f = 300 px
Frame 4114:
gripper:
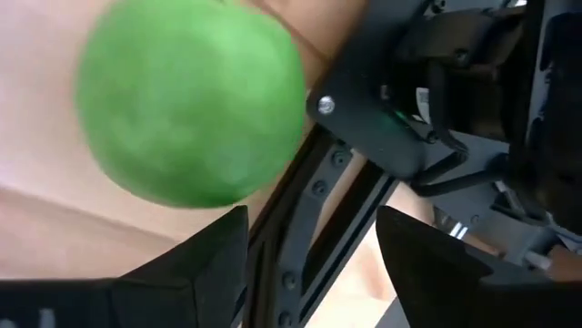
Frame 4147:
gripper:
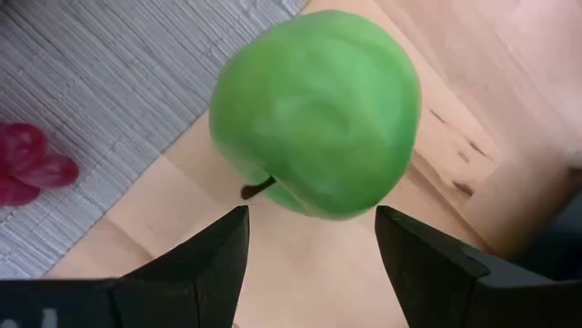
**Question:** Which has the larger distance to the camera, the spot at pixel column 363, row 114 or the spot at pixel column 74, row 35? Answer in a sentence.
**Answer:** It would be the spot at pixel column 74, row 35.

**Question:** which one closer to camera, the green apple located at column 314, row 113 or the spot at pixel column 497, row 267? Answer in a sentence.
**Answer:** It looks like the spot at pixel column 497, row 267 is nearer.

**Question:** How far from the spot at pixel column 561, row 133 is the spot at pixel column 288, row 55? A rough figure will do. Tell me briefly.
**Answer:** Looks like 19 cm.

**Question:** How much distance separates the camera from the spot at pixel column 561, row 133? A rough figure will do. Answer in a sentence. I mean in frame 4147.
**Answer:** It's 18 cm away.

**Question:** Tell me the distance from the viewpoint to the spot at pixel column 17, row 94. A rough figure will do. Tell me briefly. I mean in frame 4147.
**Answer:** 14 cm or so.

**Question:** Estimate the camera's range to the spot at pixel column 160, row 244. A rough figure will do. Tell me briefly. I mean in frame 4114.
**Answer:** Roughly 17 cm from the viewpoint.

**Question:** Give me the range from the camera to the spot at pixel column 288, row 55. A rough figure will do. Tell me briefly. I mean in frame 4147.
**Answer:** 10 cm.

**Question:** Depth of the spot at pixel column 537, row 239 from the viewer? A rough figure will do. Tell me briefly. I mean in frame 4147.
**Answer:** 16 cm from the camera.

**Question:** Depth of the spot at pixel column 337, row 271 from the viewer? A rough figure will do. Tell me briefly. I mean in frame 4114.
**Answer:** 22 cm, roughly.

